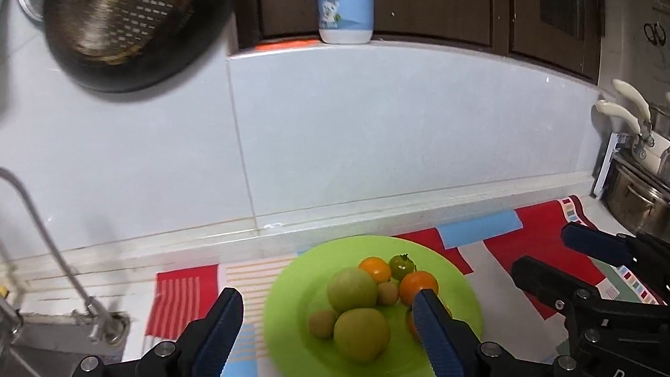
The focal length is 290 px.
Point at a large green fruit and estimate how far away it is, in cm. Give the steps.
Pixel: (353, 287)
Opposite edges: (327, 292), (376, 285)
Apparent span = sqrt((376 - 327)**2 + (292 - 285)**2) = 49 px
True span ~ 4.8 cm
Distance from the camera = focal length * true span / apparent span = 290 * 4.8 / 49 = 28.4 cm
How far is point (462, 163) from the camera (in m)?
0.359
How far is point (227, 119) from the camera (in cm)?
26.6
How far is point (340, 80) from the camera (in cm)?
26.9
